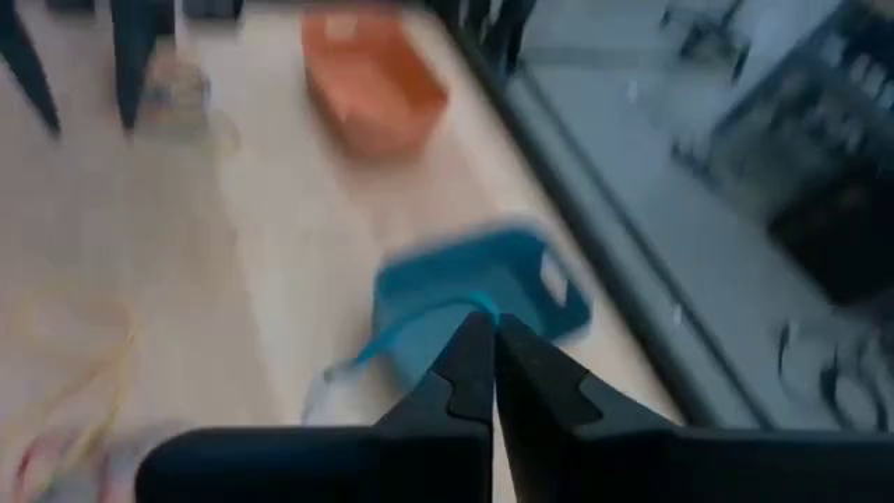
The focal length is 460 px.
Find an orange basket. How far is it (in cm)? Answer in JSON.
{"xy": [377, 91], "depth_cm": 47.9}
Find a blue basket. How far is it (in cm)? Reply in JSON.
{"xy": [500, 264], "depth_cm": 39.5}
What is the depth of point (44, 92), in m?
0.227
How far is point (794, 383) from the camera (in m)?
1.655
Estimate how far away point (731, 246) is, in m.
2.004
